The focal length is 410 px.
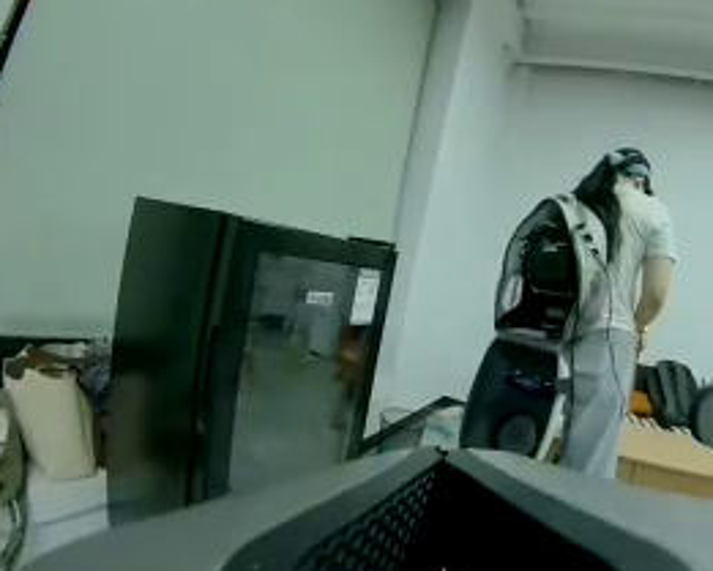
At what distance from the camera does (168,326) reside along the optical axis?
658 millimetres

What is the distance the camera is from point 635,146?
2.197 metres

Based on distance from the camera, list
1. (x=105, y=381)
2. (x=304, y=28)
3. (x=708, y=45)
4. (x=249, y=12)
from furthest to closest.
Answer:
(x=708, y=45) > (x=304, y=28) > (x=249, y=12) > (x=105, y=381)

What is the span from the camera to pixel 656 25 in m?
1.882

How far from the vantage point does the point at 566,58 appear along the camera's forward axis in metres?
2.348

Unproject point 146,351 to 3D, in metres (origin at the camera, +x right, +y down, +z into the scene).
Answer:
(-0.369, 0.116, 0.712)

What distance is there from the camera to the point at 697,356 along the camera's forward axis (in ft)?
6.624

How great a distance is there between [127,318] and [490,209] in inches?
94.85

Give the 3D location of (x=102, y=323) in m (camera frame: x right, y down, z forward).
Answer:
(-0.686, 0.109, 1.074)

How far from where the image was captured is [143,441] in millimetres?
715

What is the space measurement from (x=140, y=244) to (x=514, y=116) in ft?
8.706

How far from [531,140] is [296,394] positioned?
2558 millimetres

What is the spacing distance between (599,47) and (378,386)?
263.8 cm

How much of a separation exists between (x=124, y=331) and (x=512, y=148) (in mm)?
2615

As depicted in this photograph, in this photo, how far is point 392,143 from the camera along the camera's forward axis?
1945 millimetres

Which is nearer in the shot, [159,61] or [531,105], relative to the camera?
[159,61]

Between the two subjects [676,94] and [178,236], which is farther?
[676,94]

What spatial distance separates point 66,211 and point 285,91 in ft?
2.627

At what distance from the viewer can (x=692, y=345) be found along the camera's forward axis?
6.684 ft

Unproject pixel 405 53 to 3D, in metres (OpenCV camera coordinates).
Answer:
(0.209, -1.148, 1.852)

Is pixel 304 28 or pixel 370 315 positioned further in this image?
pixel 304 28

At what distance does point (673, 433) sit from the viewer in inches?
62.60

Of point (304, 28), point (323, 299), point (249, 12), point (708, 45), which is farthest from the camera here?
point (708, 45)
